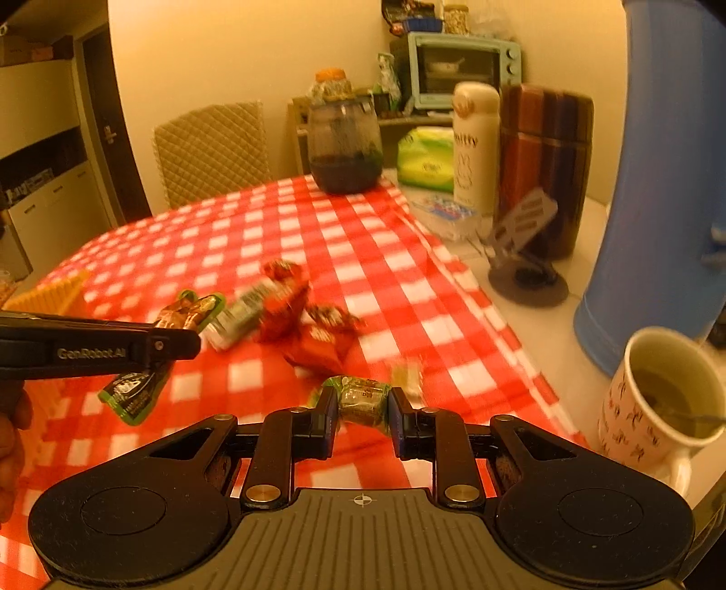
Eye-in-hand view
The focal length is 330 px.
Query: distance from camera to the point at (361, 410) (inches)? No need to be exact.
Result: 5 inches
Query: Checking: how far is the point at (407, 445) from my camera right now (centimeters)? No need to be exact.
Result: 9 centimeters
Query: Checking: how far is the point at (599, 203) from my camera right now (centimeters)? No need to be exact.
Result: 50 centimeters
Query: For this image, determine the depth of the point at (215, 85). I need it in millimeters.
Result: 1074 millimeters
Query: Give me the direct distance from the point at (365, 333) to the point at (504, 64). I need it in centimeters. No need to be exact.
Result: 127 centimeters
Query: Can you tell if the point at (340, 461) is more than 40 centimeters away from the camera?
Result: no
